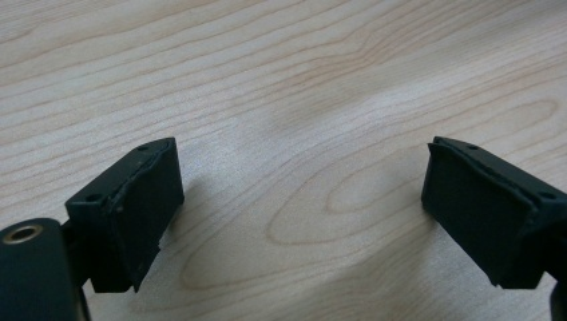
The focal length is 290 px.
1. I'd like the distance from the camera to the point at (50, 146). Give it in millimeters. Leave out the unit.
118
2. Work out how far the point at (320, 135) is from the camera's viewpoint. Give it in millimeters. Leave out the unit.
123
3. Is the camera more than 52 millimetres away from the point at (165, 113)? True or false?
true
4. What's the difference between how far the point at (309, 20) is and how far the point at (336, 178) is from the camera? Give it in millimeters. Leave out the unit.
25
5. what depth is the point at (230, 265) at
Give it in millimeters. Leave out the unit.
105
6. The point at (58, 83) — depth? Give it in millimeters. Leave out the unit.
128
